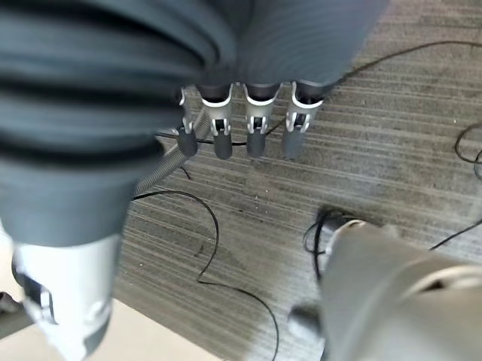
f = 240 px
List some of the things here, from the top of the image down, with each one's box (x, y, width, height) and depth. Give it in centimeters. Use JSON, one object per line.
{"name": "black cable", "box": [340, 41, 142, 41], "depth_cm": 47.9}
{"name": "black cable", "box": [454, 122, 28, 59], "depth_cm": 43.1}
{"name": "black cable", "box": [312, 208, 32, 75], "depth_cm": 53.8}

